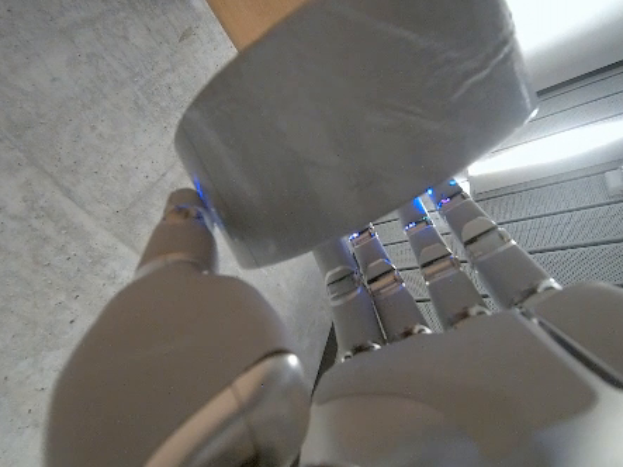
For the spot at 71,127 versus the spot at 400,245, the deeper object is the spot at 400,245.
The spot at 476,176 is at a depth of 5.6 feet.
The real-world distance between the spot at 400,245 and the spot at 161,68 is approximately 4.5 feet.
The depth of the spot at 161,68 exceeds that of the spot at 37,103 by 0.9 feet.
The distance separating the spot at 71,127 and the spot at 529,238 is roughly 5.7 feet.
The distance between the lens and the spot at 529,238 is 4.5 feet.
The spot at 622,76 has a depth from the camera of 5.4 feet.
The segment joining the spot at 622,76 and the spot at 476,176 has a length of 3.0 feet.
